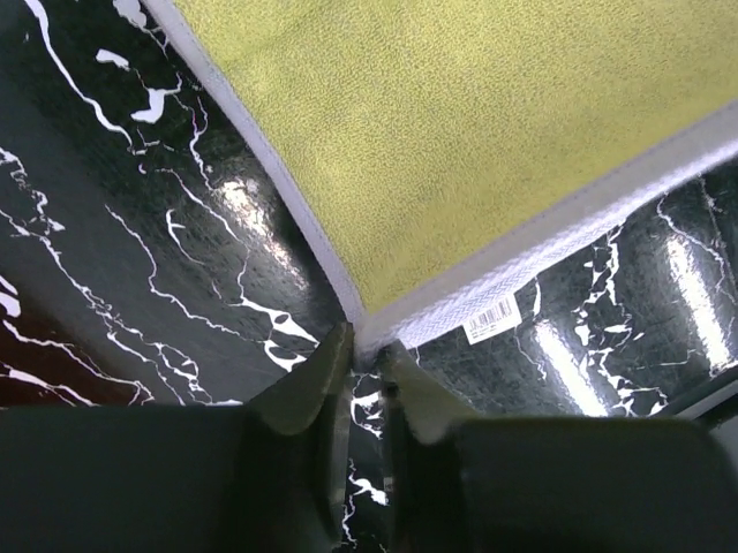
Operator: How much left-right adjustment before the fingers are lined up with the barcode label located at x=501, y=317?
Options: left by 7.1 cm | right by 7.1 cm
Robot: right by 7.1 cm
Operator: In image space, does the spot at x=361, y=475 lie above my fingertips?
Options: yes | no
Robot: no
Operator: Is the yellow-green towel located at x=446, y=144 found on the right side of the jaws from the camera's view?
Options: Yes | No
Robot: Yes
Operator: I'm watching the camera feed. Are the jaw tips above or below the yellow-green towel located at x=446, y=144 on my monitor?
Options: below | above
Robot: below
